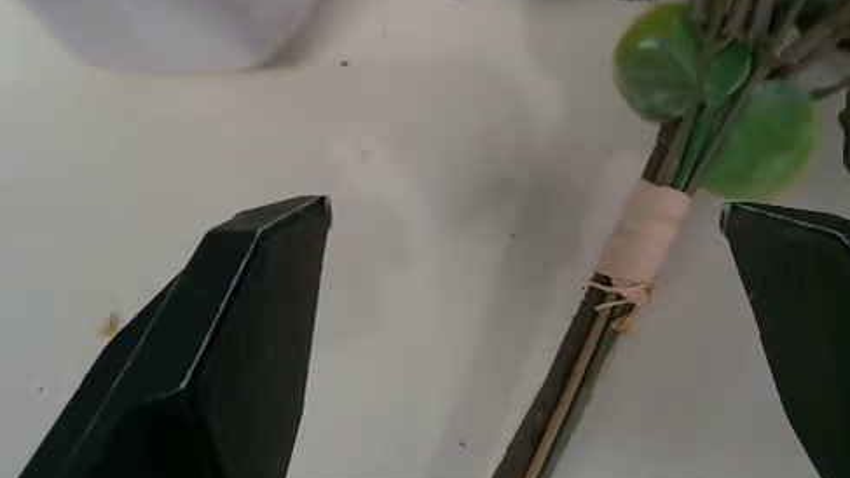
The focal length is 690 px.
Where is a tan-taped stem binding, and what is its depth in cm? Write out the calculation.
Location: (641, 238)
Edges: (617, 291), (665, 187)
Apparent span = sqrt((665 - 617)**2 + (291 - 187)**2) = 115 px
Real span ~ 2.7 cm
Distance from the camera = focal length * real span / apparent span = 690 * 2.7 / 115 = 16.2 cm
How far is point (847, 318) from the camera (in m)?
0.074
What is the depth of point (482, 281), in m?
0.173
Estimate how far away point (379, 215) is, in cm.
17.9
